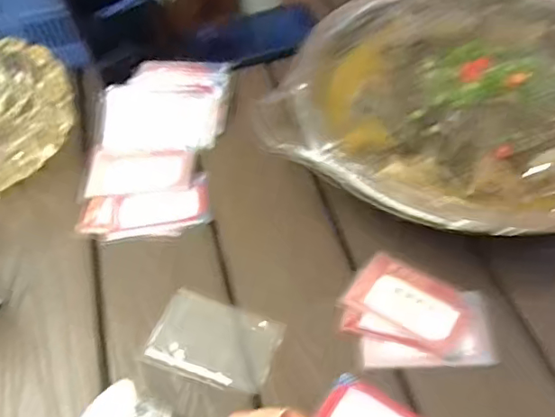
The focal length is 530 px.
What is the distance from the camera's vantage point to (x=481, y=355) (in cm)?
36.9

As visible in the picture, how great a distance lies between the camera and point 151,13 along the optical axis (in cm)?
59.0

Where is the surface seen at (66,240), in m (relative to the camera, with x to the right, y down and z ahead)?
(-0.182, 0.027, 0.464)

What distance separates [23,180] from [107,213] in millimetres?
86

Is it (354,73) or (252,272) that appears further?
(354,73)

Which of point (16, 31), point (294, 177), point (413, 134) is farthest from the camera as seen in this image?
point (16, 31)

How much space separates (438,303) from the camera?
0.388m

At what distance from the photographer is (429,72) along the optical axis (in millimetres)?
448

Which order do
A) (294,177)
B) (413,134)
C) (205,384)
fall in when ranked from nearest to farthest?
(205,384) → (413,134) → (294,177)

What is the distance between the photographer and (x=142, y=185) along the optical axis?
1.615ft

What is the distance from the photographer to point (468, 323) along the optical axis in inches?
14.92

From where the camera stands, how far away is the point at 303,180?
0.472 m

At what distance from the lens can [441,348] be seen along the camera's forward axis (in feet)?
1.216

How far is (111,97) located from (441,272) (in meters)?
0.362

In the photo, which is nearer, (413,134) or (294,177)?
(413,134)

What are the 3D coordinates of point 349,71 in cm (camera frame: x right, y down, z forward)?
(6.5, -12.4, 48.5)

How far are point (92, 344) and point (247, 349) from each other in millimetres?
117

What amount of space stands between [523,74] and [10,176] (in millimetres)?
445

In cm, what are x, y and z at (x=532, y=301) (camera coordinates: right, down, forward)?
(19.1, 7.0, 39.0)

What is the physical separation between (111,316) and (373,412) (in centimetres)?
21.0

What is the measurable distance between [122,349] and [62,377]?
0.045 meters

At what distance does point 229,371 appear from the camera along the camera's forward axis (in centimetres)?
38.4

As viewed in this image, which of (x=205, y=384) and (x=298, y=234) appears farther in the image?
(x=298, y=234)
